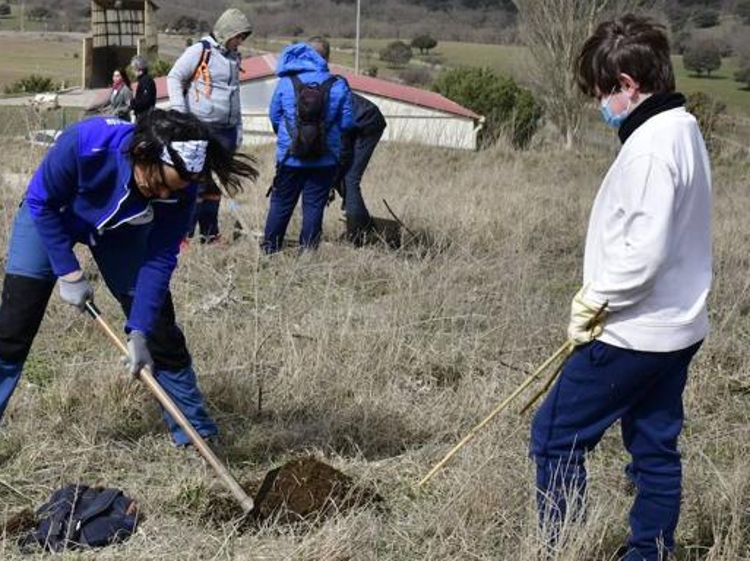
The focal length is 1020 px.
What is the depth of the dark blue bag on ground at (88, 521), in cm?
316.6
